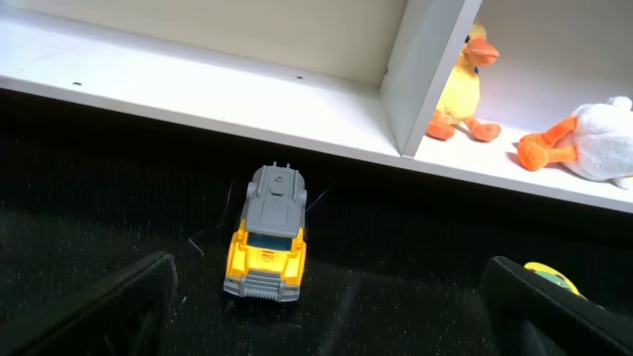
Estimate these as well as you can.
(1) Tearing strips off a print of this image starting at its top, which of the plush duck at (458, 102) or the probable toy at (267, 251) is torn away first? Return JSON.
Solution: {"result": "the plush duck"}
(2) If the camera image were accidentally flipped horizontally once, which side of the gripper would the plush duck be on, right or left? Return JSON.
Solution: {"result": "left"}
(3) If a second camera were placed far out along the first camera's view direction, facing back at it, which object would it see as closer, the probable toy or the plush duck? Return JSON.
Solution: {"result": "the plush duck"}
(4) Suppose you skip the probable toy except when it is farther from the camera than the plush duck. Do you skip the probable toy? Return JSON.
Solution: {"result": "yes"}
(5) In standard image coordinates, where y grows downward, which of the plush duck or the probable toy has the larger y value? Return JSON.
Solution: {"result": "the probable toy"}
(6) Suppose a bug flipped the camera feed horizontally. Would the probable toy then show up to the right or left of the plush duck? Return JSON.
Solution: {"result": "right"}
